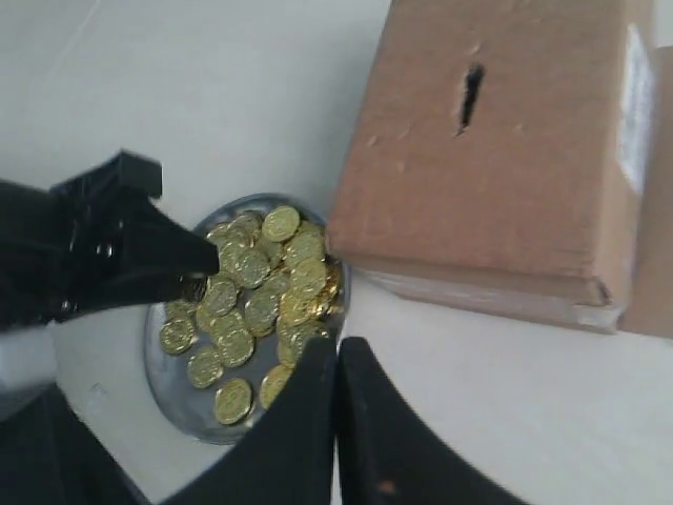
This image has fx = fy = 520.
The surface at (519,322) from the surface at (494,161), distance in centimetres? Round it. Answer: 12
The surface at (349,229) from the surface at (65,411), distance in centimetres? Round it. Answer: 36
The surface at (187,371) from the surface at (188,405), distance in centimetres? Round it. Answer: 3
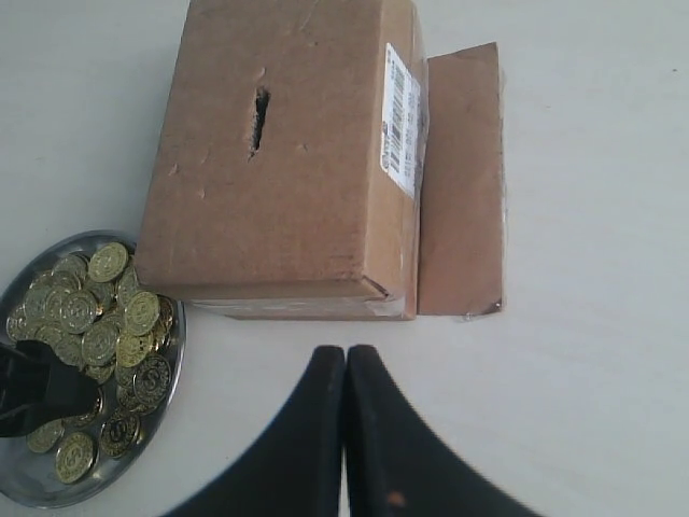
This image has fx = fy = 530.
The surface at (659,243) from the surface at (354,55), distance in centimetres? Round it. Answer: 20
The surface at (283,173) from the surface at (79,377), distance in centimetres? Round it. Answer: 21
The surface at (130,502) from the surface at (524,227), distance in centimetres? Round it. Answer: 31
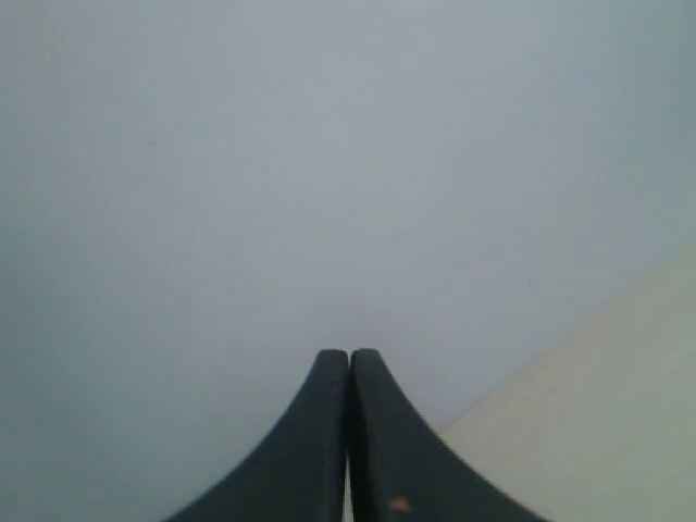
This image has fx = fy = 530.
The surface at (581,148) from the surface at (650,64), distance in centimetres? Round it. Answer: 12
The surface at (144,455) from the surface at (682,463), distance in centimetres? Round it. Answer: 63
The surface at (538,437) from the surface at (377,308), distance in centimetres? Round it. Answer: 24
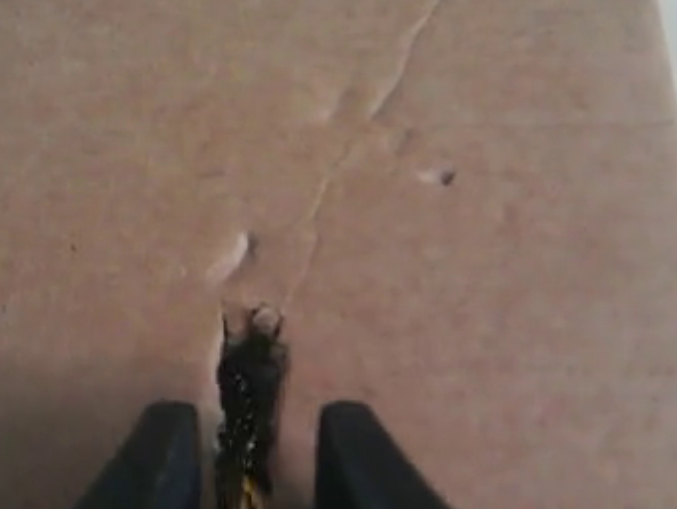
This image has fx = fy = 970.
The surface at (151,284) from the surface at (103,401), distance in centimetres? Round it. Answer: 2
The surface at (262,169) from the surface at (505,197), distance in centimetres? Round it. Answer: 4
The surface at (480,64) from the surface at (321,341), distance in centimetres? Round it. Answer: 6
